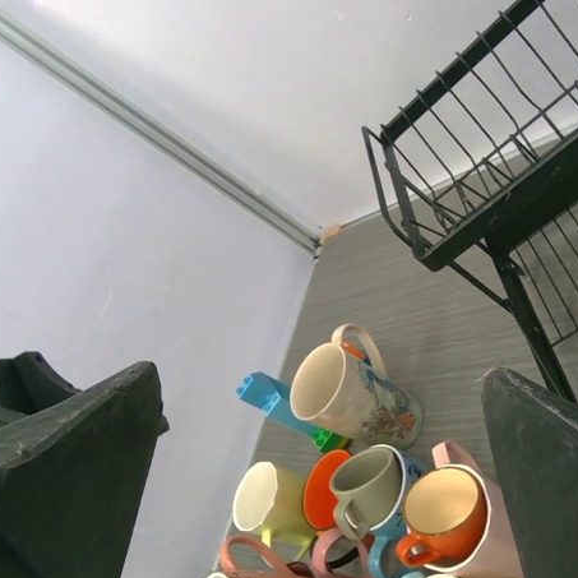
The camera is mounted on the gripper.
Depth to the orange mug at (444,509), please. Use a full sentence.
The camera depth at the orange mug at (444,509) is 16.6 inches.

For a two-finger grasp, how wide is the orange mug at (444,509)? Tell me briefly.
Edge to edge, the orange mug at (444,509) spans 2.5 inches.

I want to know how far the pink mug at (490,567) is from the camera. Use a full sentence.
As far as I can tell, the pink mug at (490,567) is 16.2 inches from the camera.

